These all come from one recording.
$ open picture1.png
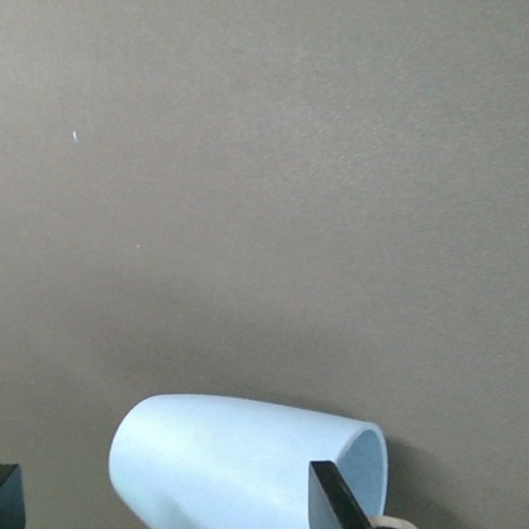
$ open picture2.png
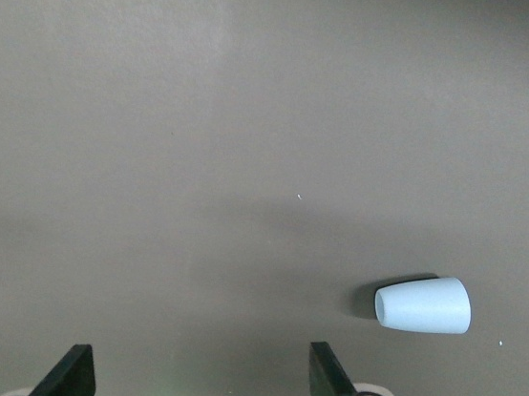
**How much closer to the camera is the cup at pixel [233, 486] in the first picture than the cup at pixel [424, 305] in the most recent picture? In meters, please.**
0.320

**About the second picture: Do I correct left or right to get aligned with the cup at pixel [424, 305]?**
right

